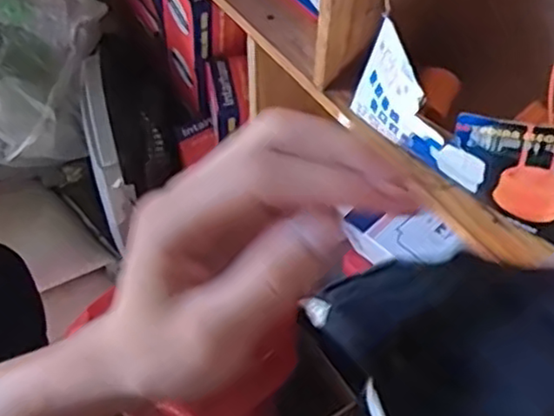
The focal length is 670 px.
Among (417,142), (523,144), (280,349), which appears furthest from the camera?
(280,349)

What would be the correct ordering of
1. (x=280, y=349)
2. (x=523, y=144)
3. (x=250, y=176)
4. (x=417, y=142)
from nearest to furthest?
(x=250, y=176) → (x=523, y=144) → (x=417, y=142) → (x=280, y=349)

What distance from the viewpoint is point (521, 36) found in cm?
64.7

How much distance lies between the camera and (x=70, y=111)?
44.87 inches

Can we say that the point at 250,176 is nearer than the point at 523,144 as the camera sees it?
Yes

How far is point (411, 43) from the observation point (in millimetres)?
680

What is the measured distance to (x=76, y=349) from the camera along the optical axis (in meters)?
0.290

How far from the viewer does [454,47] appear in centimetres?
67.9

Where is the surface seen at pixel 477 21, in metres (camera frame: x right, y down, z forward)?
(0.190, -0.179, 0.659)

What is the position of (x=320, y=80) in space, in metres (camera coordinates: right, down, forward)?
(0.044, -0.131, 0.692)

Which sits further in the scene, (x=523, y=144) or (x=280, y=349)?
(x=280, y=349)

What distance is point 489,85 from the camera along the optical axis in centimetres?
68.4

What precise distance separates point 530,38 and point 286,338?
508mm

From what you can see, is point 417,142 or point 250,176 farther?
point 417,142

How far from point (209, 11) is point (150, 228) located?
78.5 cm

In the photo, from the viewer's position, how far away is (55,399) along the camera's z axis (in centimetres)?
29.1

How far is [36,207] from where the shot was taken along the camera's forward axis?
119.3cm

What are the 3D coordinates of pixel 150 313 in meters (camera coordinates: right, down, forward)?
(-0.048, 0.040, 0.252)

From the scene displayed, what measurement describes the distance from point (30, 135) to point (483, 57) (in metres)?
0.734

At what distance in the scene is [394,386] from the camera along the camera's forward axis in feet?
0.969

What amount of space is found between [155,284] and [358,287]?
0.509 feet

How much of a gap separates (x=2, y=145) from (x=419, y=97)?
80.8 centimetres

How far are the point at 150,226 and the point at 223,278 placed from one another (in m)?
0.033
